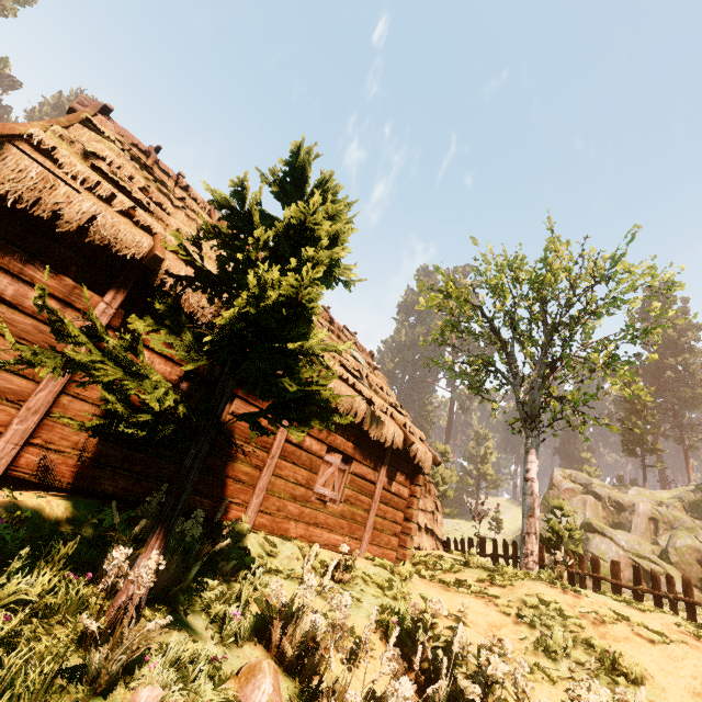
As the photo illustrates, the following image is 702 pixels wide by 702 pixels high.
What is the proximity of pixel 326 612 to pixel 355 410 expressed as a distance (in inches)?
185

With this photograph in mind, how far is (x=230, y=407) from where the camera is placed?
6852 millimetres

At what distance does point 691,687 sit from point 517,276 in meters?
15.5

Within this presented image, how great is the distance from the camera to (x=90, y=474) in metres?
5.06

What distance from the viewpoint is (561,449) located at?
7756cm

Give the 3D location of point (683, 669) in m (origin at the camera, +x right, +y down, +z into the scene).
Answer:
(5.74, 5.49, 6.05)

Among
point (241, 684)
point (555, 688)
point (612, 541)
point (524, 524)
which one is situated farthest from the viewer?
point (612, 541)

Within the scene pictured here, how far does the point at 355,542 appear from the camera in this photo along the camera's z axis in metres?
9.29

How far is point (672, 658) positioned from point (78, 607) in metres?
9.36

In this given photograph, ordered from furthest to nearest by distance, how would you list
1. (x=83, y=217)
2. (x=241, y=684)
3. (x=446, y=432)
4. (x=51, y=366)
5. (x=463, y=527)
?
1. (x=446, y=432)
2. (x=463, y=527)
3. (x=83, y=217)
4. (x=241, y=684)
5. (x=51, y=366)

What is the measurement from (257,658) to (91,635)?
1491 millimetres

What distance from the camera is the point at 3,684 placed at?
2232 millimetres

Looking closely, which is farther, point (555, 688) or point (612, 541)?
point (612, 541)

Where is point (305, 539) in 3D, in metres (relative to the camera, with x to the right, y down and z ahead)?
(-1.04, 4.29, 8.00)

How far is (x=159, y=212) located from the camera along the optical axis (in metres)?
6.87

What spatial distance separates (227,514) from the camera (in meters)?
6.61

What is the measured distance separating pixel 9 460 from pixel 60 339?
2.53m

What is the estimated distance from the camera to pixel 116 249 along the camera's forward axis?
517 centimetres

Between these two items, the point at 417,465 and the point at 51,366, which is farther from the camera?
the point at 417,465

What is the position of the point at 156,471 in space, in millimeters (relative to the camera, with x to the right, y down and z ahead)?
(-3174, 1958, 5723)

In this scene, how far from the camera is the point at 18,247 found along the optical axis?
15.2 feet

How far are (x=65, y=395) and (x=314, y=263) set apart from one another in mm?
4081

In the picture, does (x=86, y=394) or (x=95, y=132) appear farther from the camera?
(x=95, y=132)
